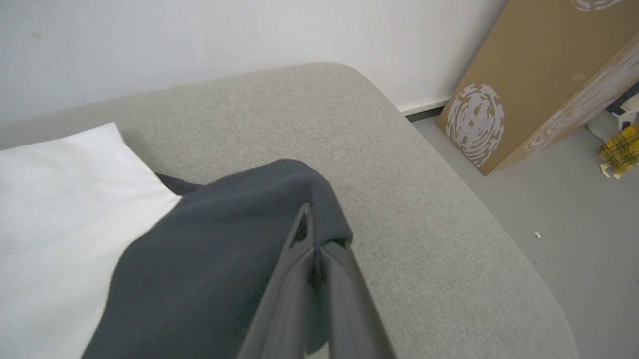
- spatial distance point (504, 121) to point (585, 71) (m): 0.198
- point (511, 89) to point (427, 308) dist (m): 0.683
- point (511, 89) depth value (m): 0.622
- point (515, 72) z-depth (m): 0.602
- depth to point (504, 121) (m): 0.666
